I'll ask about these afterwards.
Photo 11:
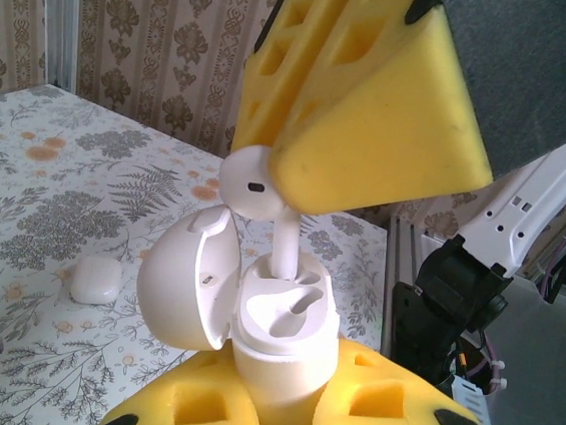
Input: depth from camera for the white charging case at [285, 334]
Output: 72 millimetres
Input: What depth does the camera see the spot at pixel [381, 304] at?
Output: 531 millimetres
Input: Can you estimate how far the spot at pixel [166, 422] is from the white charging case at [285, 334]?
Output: 25 millimetres
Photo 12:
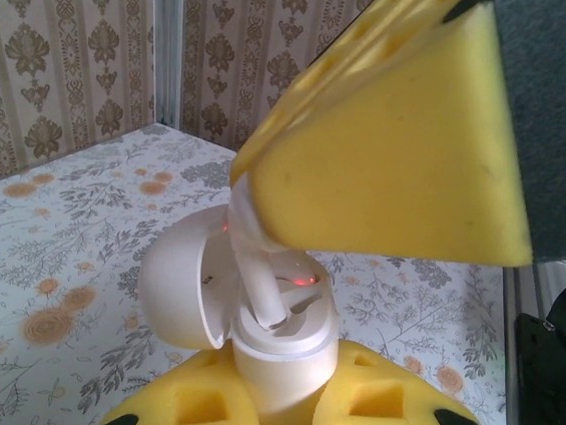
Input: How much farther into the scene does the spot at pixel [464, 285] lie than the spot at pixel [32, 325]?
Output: 175 millimetres
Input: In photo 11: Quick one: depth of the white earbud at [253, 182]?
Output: 81 millimetres
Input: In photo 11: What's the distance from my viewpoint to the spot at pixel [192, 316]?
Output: 63 millimetres
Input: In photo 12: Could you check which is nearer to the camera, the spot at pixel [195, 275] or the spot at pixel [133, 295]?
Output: the spot at pixel [195, 275]
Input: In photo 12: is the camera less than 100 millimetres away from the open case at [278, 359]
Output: yes
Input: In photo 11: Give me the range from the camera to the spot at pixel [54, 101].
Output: 701 millimetres
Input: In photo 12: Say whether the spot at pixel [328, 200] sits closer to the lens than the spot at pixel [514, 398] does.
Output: yes
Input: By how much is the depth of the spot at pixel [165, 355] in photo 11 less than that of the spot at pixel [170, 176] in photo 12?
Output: 289 millimetres
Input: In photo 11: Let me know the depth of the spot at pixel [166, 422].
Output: 59 millimetres
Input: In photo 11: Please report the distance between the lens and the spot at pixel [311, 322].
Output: 71 millimetres
